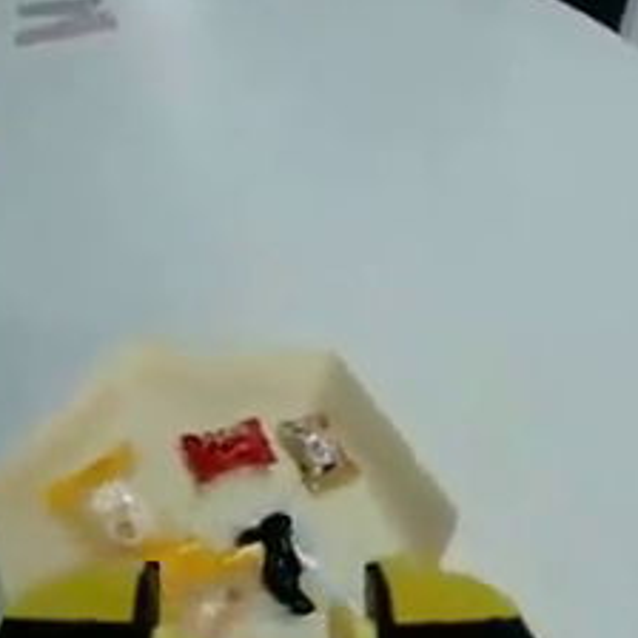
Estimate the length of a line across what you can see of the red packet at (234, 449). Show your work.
Physical size ≈ 4.4 cm
Edge pixels: (182, 462), (268, 441)
Apparent size = √((268 − 182)² + (462 − 441)²) = 89 px
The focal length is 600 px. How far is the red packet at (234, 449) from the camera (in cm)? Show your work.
Distance from the camera = focal length × physical size / apparent size = 600 × 4.4 / 89 = 29.7 cm
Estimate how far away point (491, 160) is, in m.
0.541
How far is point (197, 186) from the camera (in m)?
0.481
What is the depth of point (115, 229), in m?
0.439
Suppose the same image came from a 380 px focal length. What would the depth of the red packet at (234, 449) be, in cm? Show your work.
Distance from the camera = focal length × physical size / apparent size = 380 × 4.4 / 89 = 18.8 cm
